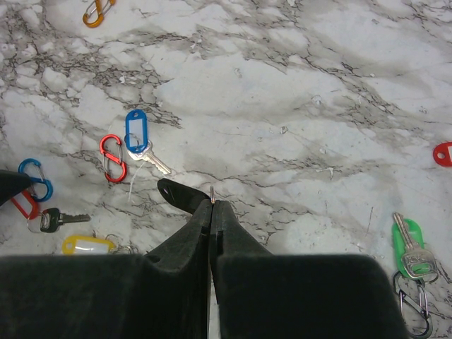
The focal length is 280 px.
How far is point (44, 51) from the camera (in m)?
0.328
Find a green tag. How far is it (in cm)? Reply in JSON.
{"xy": [414, 229], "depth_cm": 23.3}
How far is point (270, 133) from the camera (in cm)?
27.1
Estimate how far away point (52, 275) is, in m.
0.032
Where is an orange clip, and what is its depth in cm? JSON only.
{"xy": [101, 13], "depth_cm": 32.9}
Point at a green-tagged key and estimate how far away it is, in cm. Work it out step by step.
Position in the image: (417, 264)
Edges: (407, 219), (419, 278)
Apparent span = √((419 - 407)² + (278 - 219)²) = 60 px
True span ≈ 4.8 cm
Depth = focal length · true span / apparent span = 280 · 4.8 / 60 = 22.4 cm
